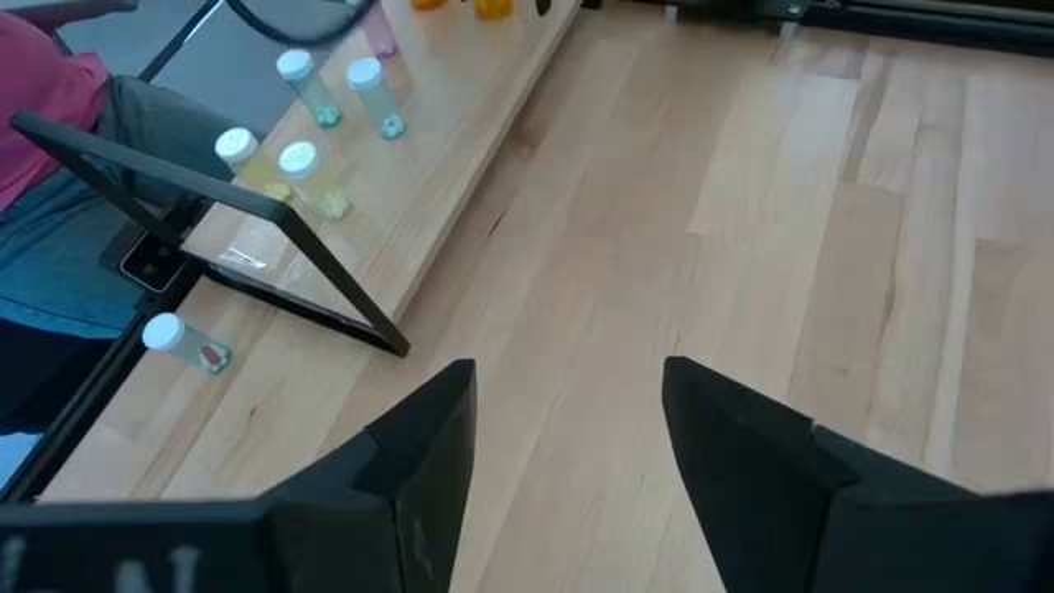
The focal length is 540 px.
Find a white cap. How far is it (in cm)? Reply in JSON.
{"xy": [167, 328], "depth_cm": 36.7}
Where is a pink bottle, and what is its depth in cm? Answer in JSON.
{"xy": [379, 32], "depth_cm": 46.5}
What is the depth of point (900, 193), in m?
0.40
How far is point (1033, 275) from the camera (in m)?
0.35
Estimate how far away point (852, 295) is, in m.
0.37
